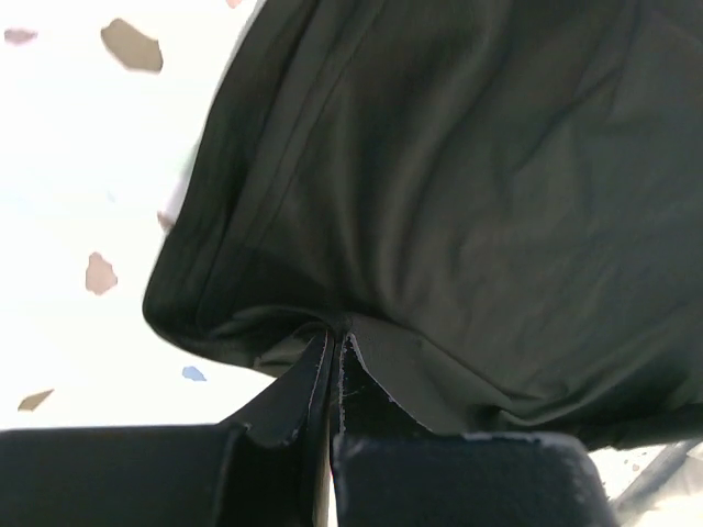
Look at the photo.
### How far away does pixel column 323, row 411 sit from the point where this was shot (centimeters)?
8.4 centimeters

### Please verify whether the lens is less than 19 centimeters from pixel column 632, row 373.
No

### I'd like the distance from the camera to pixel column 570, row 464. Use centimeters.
3.2 centimeters

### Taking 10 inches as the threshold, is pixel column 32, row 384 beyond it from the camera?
No

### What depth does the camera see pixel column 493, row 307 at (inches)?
10.3 inches

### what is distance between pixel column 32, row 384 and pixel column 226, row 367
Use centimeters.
8.1 centimeters

